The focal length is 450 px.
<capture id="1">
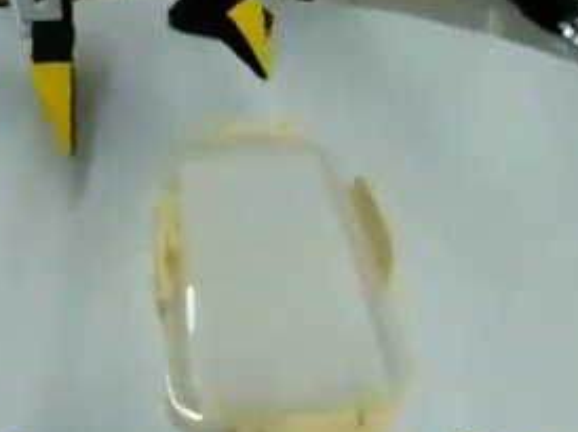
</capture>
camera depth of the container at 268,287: 8.6 inches
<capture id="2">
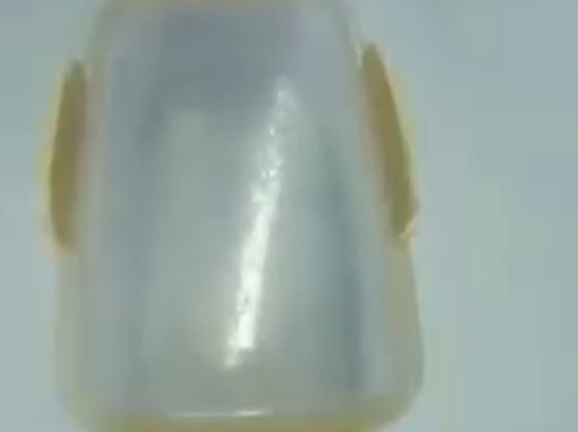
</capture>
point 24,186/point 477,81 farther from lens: Point 477,81
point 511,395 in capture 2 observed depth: 8.1 inches
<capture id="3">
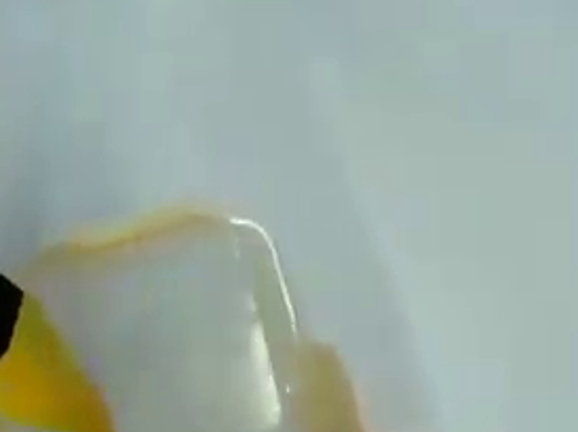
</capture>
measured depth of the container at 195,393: 7.6 inches
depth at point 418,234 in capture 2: 9.2 inches
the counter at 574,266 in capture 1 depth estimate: 11.0 inches
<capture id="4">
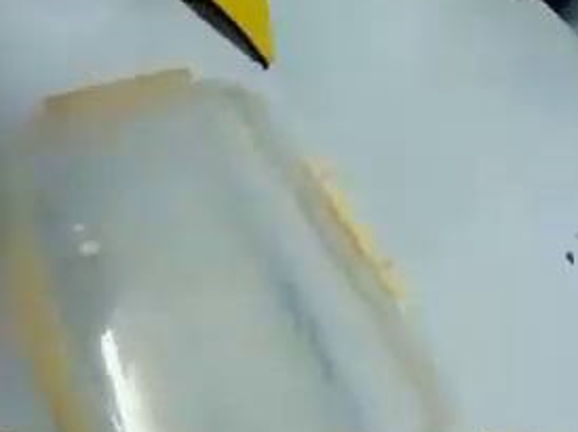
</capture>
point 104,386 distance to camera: 6.6 inches
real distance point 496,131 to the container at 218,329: 12.3 inches
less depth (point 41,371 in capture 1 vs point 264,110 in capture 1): Point 41,371 in capture 1
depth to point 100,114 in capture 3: 10.9 inches
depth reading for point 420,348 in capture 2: 8.1 inches
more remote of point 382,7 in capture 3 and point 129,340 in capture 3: Point 382,7 in capture 3
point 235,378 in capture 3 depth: 7.7 inches
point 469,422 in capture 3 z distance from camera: 7.0 inches
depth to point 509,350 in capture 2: 8.5 inches
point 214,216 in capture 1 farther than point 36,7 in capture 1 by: 2.5 inches
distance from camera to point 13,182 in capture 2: 8.7 inches
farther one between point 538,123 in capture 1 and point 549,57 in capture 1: Point 549,57 in capture 1
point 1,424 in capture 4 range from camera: 5.6 inches
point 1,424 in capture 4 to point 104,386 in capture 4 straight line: 2.0 inches
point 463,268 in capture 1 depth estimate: 10.0 inches
